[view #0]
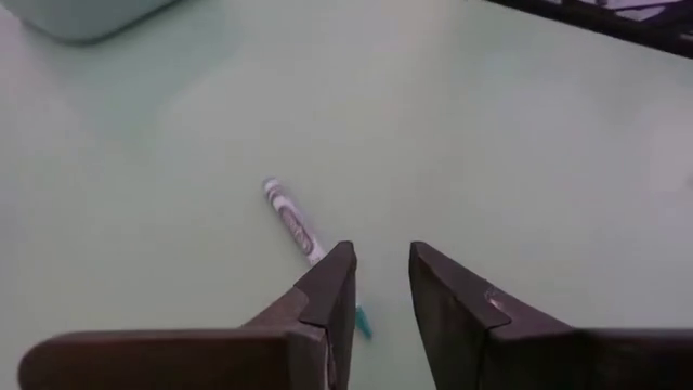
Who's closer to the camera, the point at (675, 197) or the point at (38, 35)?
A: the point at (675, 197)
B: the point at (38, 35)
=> A
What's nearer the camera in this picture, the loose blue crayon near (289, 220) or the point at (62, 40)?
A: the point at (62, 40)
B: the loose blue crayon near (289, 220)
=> B
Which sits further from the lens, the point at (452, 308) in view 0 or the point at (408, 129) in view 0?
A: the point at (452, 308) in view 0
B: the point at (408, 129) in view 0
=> B
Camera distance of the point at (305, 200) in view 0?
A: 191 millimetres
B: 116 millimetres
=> A
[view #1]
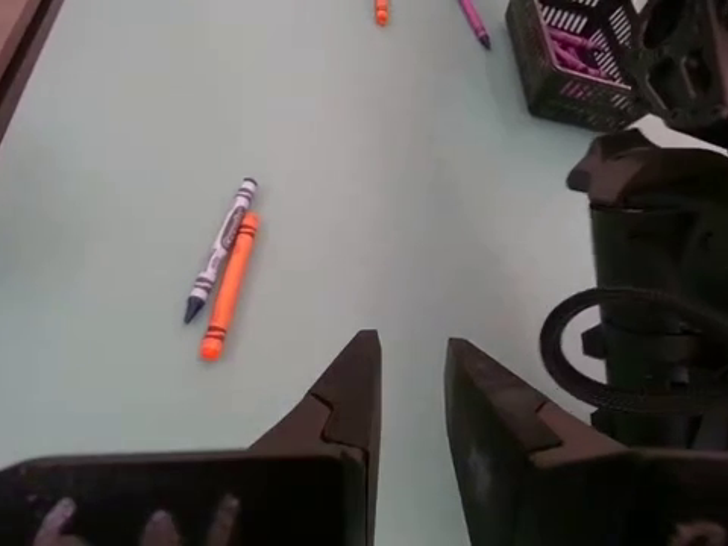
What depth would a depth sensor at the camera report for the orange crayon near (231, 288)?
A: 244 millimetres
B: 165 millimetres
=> A
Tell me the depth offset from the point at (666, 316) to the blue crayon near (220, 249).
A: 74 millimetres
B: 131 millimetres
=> A
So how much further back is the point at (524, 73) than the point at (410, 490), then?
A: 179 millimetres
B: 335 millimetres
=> A
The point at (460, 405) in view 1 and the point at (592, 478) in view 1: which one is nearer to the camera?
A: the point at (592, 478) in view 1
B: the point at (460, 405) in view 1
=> A
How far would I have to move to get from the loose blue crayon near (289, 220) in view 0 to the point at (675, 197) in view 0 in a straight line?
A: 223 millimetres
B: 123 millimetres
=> A
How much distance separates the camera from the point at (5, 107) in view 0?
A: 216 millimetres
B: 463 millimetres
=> A
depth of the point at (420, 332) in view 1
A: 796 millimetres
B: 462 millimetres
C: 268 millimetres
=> C
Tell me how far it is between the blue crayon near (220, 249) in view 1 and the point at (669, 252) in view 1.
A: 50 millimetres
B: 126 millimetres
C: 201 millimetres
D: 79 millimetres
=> C
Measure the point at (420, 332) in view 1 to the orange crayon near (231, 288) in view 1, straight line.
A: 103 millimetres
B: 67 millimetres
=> A
